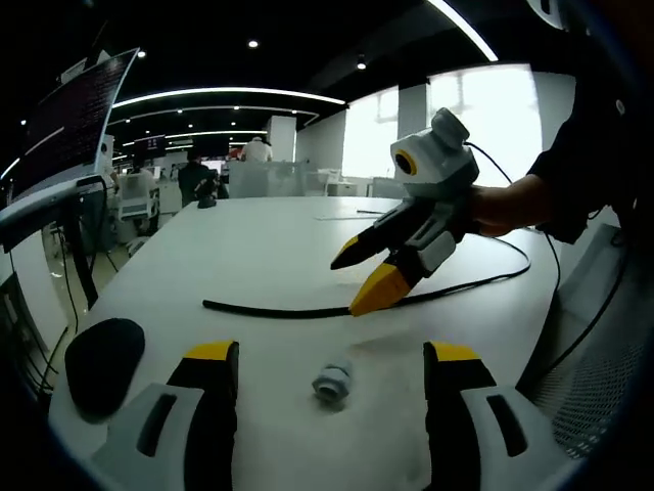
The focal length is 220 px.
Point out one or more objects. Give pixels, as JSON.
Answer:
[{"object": "cable gland", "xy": [332, 382]}]

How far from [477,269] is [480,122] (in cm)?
275.3

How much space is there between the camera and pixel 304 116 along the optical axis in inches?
226.87

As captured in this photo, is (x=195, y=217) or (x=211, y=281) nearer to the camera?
(x=211, y=281)

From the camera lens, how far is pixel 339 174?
3.857 metres

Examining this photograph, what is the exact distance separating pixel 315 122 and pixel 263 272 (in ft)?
22.378

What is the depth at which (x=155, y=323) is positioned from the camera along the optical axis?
0.503 ft

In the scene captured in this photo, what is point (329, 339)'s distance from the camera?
177 millimetres

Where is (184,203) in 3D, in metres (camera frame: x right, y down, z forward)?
(-1.893, -0.577, 2.290)

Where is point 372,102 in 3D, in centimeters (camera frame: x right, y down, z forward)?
(85.7, -299.1, 368.9)

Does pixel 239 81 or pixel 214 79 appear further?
pixel 239 81

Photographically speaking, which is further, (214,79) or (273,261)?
(214,79)

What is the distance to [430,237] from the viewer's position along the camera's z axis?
162 mm

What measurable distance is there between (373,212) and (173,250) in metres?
0.697

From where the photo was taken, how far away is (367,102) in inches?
150.86

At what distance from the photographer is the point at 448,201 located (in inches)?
6.72

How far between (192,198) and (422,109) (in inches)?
138.31

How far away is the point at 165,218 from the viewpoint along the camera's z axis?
169.72 inches
